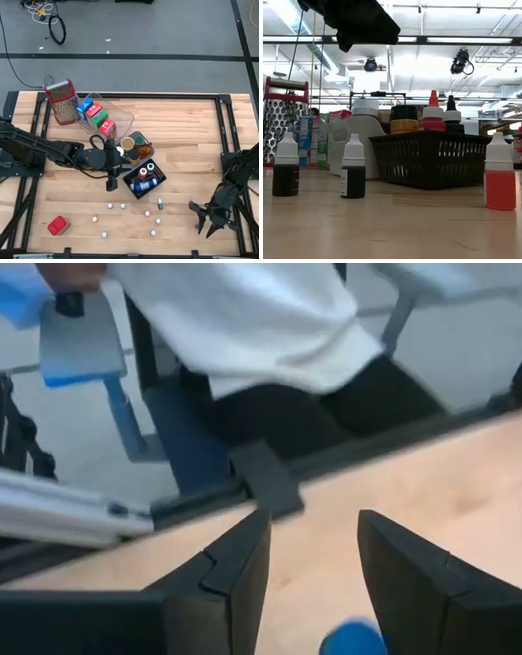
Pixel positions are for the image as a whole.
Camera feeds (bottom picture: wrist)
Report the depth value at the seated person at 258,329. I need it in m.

0.567m

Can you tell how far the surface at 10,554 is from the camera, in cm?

18.3cm

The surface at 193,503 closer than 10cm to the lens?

no

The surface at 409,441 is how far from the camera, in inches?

9.5in

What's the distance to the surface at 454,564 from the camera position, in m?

0.066m

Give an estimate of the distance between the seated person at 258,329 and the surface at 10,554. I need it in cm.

47.7cm

